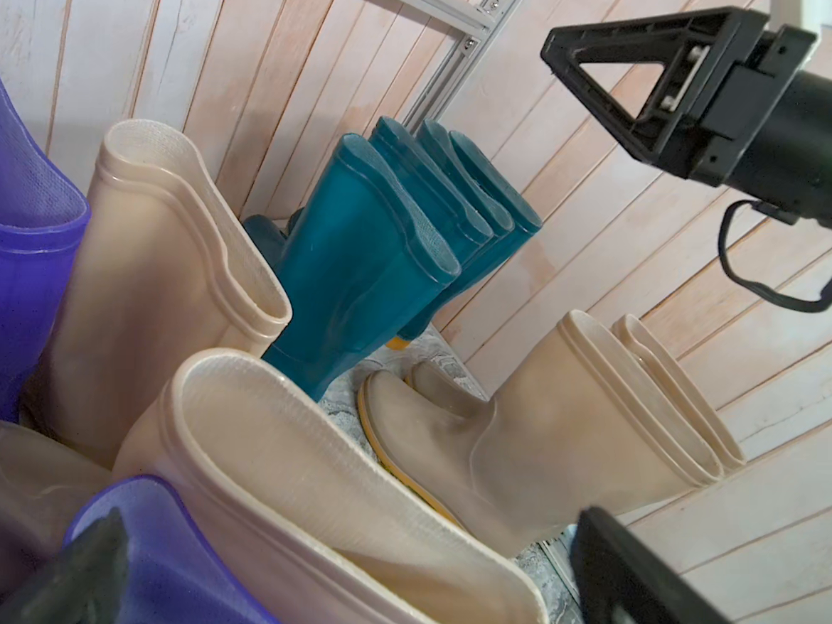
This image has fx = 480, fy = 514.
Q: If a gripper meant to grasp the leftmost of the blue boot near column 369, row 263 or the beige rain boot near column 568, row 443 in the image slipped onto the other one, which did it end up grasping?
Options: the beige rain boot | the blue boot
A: the beige rain boot
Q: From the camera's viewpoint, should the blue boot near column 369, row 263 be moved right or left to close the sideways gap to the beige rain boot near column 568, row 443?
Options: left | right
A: right
